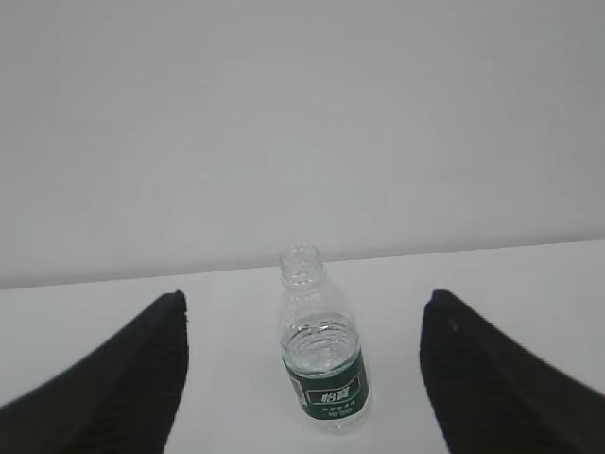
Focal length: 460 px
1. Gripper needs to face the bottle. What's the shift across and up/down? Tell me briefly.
The offset is 1.9 cm to the right and 16.7 cm down.
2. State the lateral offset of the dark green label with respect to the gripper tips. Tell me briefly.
Maybe 2.8 cm to the right.
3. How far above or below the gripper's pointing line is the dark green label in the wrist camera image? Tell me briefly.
Estimate: 20.7 cm down.
